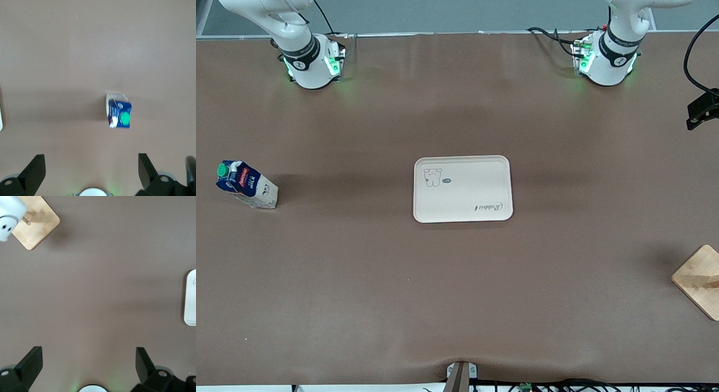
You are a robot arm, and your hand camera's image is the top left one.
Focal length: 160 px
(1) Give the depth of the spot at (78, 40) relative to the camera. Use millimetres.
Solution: 619 millimetres.
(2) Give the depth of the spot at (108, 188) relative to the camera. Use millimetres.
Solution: 746 millimetres.
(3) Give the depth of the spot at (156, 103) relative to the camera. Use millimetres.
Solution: 666 millimetres.
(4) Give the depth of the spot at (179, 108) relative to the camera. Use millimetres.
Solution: 670 millimetres.
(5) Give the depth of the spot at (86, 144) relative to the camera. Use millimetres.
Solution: 702 millimetres.
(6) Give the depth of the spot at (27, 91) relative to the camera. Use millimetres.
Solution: 657 millimetres.
